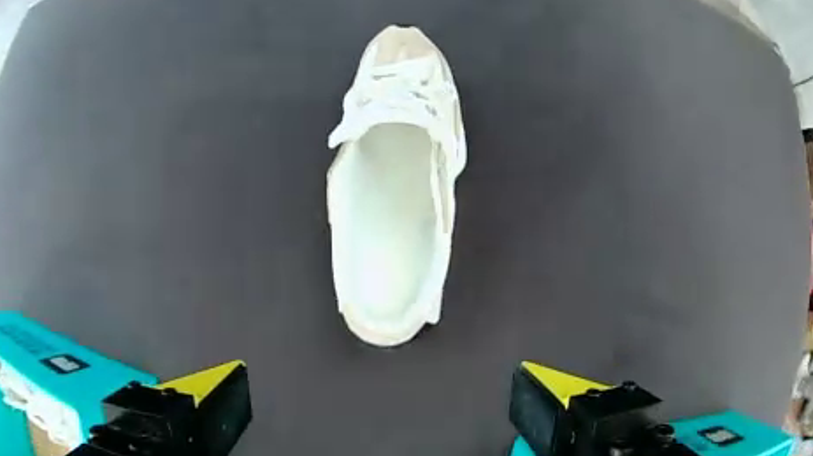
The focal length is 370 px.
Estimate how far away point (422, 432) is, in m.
0.335
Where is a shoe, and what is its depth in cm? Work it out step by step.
Position in the image: (392, 206)
Edge pixels: (326, 182), (453, 189)
Apparent span = √((453 - 326)² + (189 - 182)²) = 127 px
Actual span ≈ 8.7 cm
Distance from the camera = focal length · actual span / apparent span = 370 · 8.7 / 127 = 25.3 cm
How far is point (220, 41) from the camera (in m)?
0.385
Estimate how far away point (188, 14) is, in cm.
39.3
